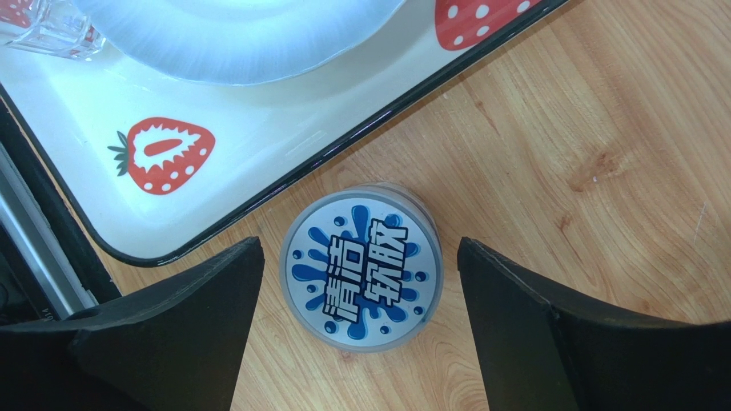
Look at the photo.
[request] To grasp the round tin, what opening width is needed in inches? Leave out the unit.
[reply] 2.5
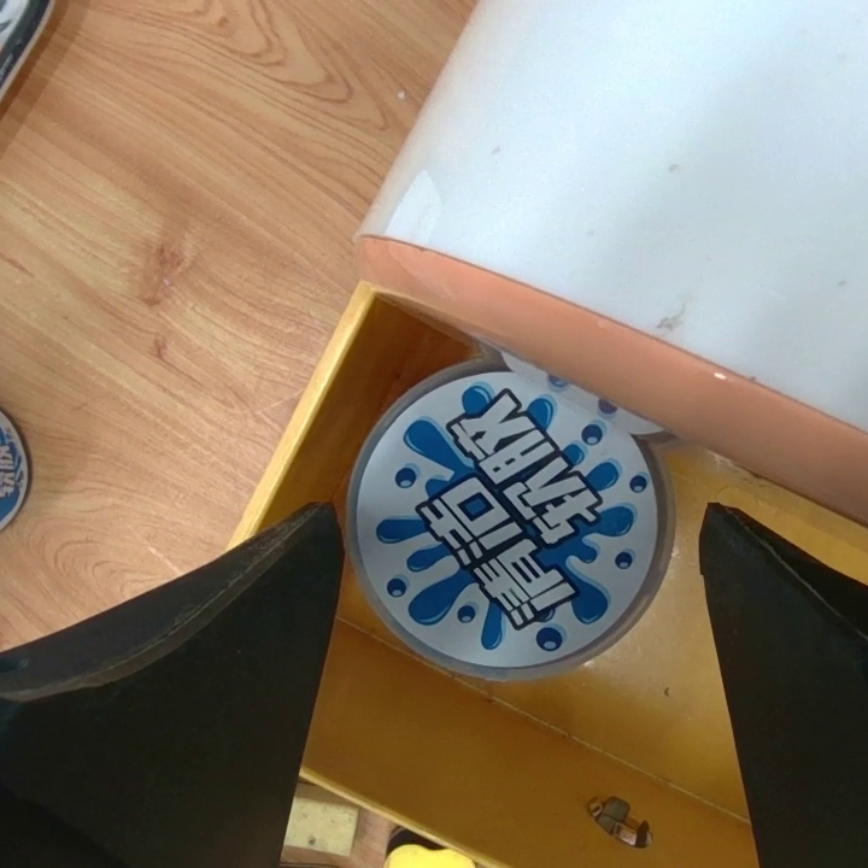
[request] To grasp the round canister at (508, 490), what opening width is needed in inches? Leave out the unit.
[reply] 2.4
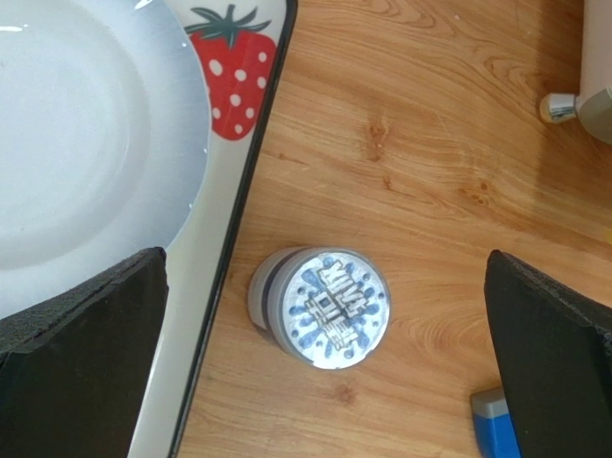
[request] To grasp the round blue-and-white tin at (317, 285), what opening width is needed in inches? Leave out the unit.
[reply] 3.1
